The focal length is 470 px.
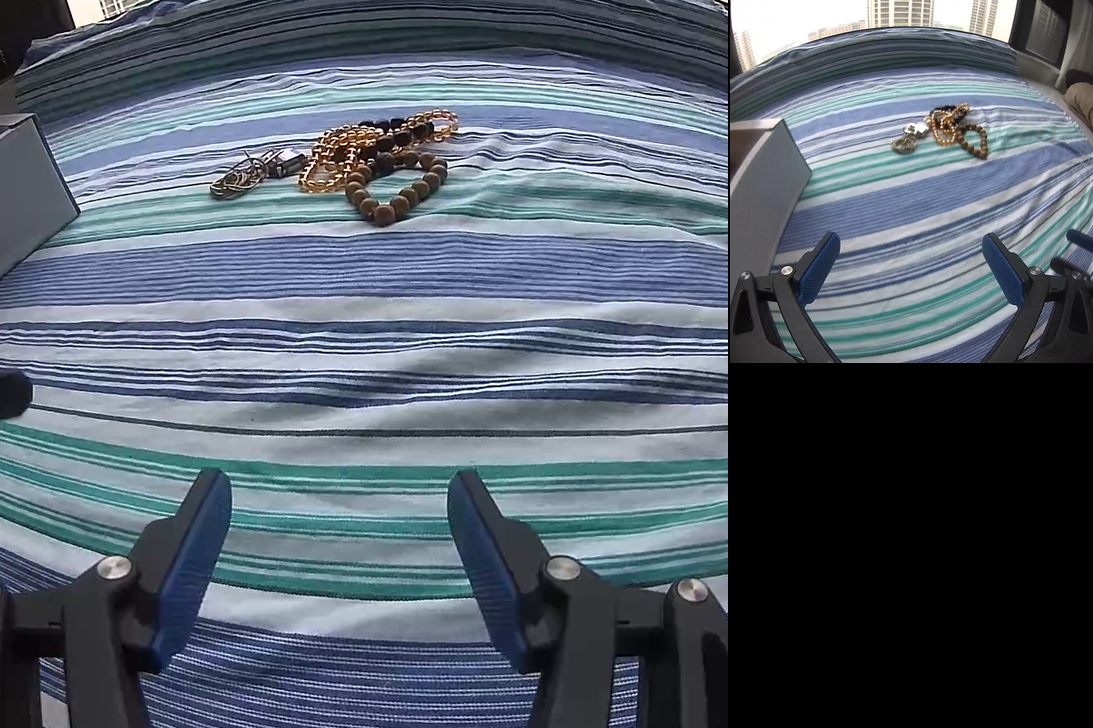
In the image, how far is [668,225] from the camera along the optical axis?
0.757 feet

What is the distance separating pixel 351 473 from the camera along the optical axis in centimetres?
16.2

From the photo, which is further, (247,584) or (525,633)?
(247,584)

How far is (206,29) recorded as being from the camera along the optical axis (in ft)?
1.605

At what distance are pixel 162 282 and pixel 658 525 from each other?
26.4cm

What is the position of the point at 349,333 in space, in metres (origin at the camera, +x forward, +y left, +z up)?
(0.203, 0.006, 0.013)

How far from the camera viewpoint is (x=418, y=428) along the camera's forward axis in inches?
6.66

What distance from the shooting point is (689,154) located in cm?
28.5

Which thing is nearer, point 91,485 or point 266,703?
point 266,703

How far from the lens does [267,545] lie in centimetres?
14.7

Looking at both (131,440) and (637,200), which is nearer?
(131,440)

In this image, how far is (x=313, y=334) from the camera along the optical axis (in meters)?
0.205

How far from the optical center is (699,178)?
0.263m

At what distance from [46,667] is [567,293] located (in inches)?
10.73

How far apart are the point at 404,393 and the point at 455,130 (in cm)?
23.5

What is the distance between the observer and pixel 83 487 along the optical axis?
0.165m

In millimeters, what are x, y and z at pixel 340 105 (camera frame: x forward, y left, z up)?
(379, 19, 236)

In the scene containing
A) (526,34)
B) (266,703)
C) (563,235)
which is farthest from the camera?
(526,34)

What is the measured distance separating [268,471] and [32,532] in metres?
0.111

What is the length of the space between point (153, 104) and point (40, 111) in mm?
307

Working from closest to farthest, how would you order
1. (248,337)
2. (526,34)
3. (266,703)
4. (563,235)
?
(266,703)
(248,337)
(563,235)
(526,34)

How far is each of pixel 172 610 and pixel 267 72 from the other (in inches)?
23.29

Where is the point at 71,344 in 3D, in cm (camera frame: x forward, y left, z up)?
(22.1, 16.2, 1.0)
